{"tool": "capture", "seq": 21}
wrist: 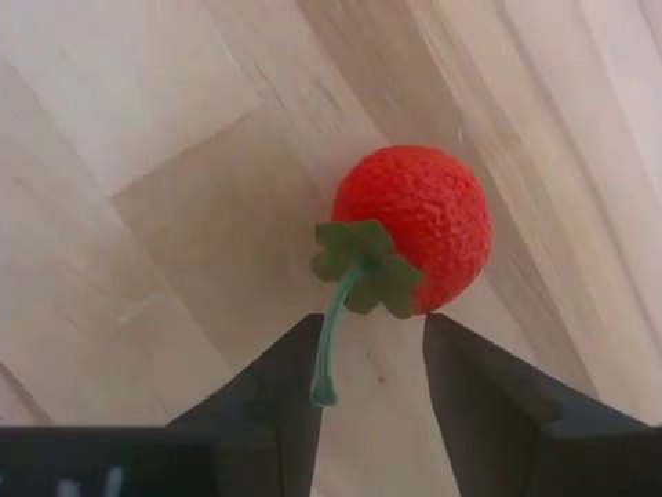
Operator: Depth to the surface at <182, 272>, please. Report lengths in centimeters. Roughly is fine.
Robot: 12cm
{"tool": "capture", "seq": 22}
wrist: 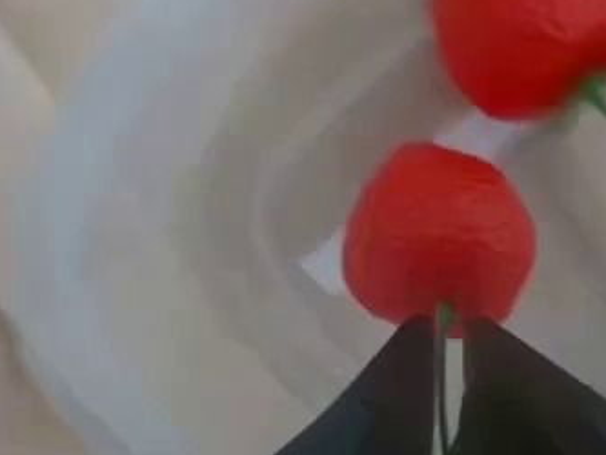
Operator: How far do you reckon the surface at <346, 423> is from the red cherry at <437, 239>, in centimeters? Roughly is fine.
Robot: 4cm
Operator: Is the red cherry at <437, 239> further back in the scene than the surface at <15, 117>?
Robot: nope
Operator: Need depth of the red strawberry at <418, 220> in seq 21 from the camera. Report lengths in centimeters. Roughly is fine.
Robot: 9cm
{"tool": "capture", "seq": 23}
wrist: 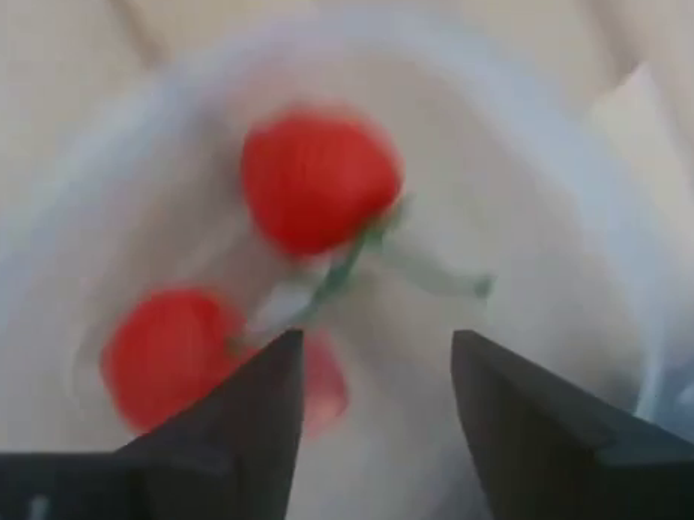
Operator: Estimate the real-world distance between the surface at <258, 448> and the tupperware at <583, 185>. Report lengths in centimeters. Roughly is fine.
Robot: 16cm
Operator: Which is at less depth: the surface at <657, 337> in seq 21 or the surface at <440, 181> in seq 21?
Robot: the surface at <440, 181> in seq 21
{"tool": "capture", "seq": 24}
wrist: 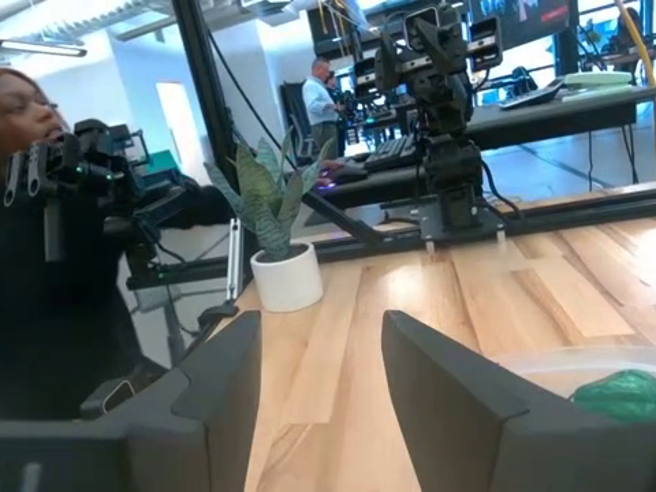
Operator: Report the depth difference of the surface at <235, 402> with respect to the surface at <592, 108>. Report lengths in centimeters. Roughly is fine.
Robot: -87cm
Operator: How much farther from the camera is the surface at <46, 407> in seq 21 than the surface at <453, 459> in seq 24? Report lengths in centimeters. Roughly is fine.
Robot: 4cm
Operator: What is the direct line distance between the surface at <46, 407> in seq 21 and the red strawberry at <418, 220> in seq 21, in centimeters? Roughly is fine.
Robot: 11cm
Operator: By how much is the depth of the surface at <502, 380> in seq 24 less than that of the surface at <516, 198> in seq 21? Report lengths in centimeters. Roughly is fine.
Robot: 6cm
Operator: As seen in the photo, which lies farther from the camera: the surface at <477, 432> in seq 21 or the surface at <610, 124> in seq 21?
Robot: the surface at <610, 124> in seq 21
